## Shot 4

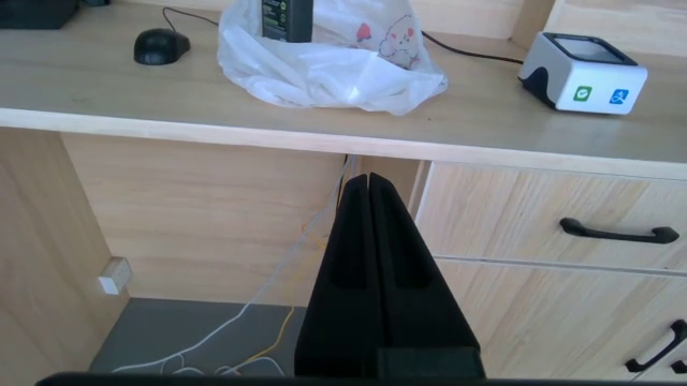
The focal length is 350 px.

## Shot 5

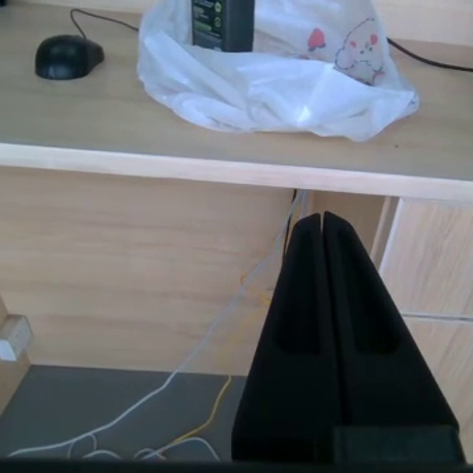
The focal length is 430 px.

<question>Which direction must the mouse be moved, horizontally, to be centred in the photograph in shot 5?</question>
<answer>Right</answer>
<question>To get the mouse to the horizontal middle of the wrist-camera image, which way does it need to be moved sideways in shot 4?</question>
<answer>Right</answer>
